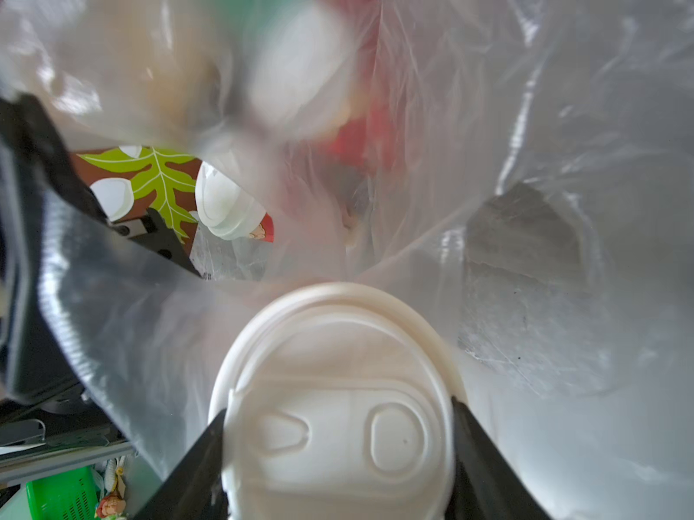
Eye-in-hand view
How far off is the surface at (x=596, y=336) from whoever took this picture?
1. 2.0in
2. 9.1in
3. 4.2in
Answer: 2
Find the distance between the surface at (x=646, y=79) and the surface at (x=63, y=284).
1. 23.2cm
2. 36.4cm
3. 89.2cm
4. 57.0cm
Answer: 2
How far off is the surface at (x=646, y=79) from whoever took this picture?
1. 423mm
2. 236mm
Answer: 2
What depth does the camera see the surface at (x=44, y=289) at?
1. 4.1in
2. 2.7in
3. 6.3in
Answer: 2
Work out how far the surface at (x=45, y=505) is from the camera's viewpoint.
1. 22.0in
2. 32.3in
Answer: 1
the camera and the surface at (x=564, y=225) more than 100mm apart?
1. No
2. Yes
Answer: 2
